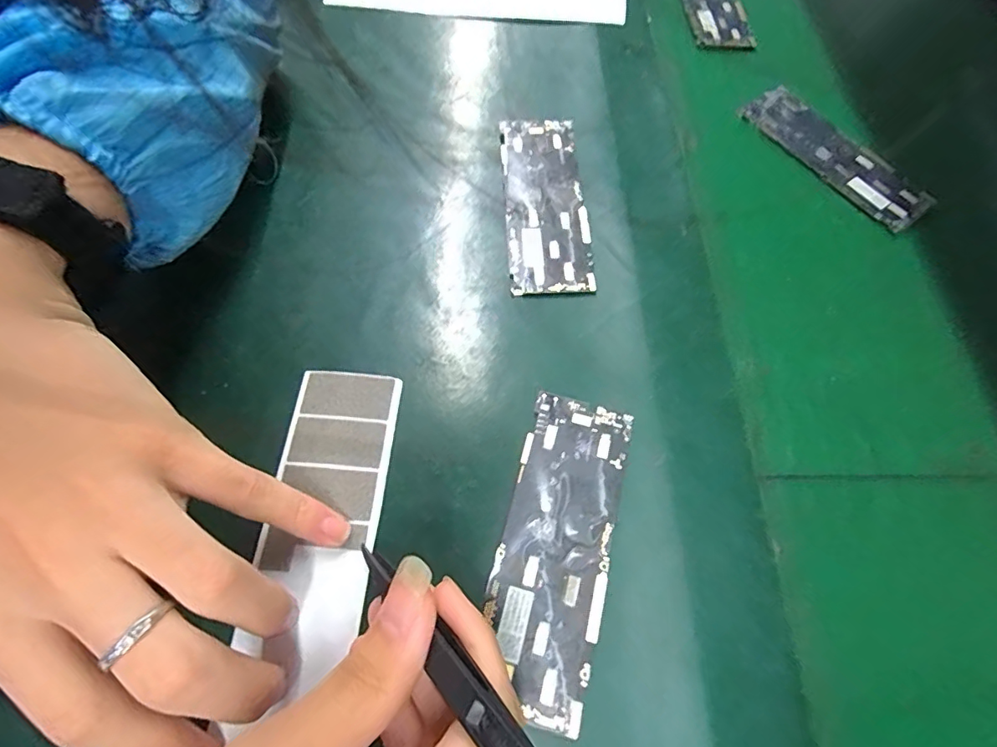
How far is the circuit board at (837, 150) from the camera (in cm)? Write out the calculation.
Endpoints: (758, 97), (917, 220)
Real size ≈ 13.0 cm
Size in the image = sqrt((917 - 758)^2 + (220 - 97)^2) = 201 px
Focal length ≈ 500 px
Depth = focal length * real size / size in the image = 500 * 13.0 / 201 = 32.3 cm
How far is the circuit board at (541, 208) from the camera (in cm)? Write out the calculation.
Endpoints: (540, 120), (553, 293)
Real size ≈ 9.8 cm
Size in the image = sqrt((553 - 540)^2 + (293 - 120)^2) = 173 px
Depth = focal length * real size / size in the image = 500 * 9.8 / 173 = 28.3 cm
